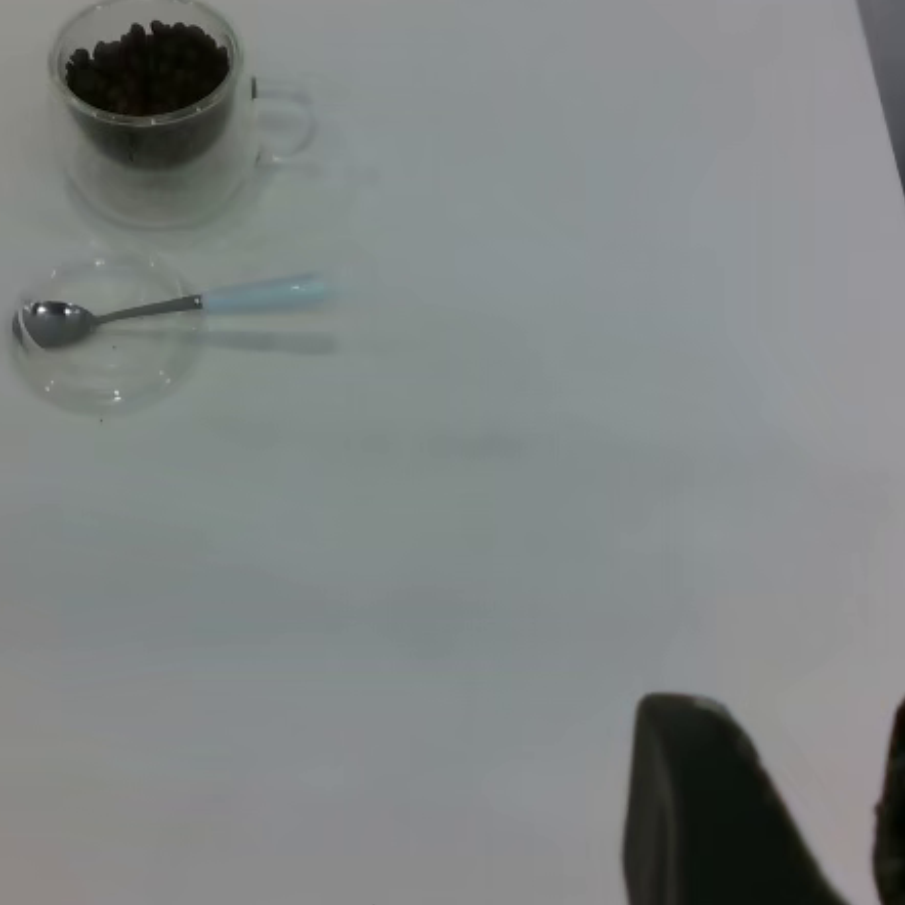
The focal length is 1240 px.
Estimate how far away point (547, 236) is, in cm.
61.5
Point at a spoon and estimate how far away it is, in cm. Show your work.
Location: (52, 322)
Edges: (24, 327), (328, 297)
Size in the image = √((328 − 24)² + (327 − 297)²) = 305 px
Physical size ≈ 14.3 cm
Distance = focal length × physical size / size in the image = 1240 × 14.3 / 305 = 58.1 cm
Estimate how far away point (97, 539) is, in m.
0.527
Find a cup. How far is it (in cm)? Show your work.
Location: (152, 173)
Edges: (92, 5), (230, 198)
Size in the image = √((230 − 92)² + (198 − 5)²) = 237 px
Physical size ≈ 11.0 cm
Distance = focal length × physical size / size in the image = 1240 × 11.0 / 237 = 57.6 cm
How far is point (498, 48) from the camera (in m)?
0.685
